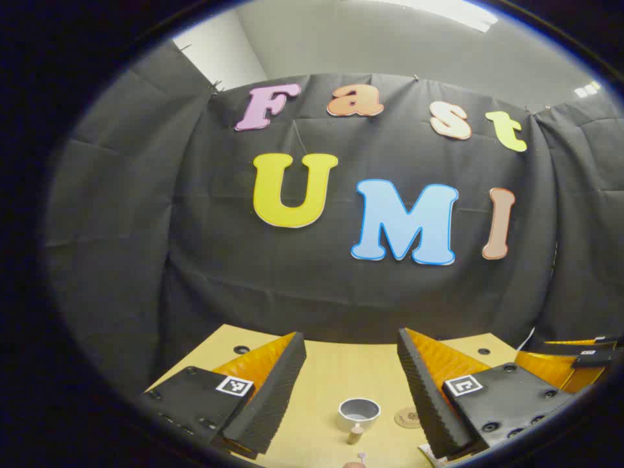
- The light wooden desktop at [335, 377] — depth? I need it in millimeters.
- ~479 mm
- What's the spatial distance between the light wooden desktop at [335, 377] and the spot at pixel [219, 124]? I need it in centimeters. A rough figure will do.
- ~118 cm
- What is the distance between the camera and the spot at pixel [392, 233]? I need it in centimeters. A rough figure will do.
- ~62 cm
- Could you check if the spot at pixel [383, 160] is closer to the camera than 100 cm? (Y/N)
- Y
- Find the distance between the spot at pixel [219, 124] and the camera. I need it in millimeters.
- ~753 mm
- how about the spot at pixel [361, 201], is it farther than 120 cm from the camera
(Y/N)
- N
